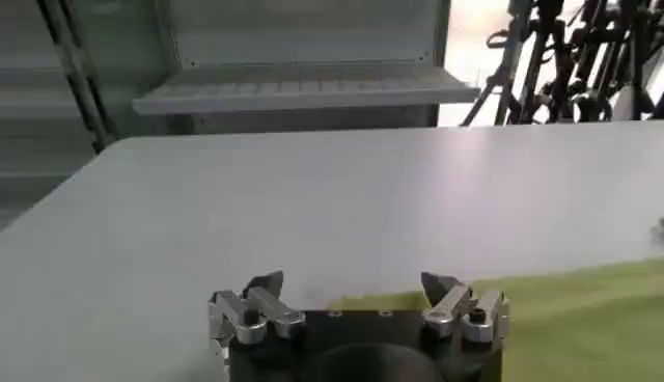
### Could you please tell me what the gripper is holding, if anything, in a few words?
Nothing, it appears empty

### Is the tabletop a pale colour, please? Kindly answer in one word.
Yes

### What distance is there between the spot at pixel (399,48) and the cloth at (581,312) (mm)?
~1135 mm

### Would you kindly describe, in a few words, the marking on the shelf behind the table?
Rows of short lines

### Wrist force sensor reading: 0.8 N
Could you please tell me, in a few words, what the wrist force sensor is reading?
0.8 N

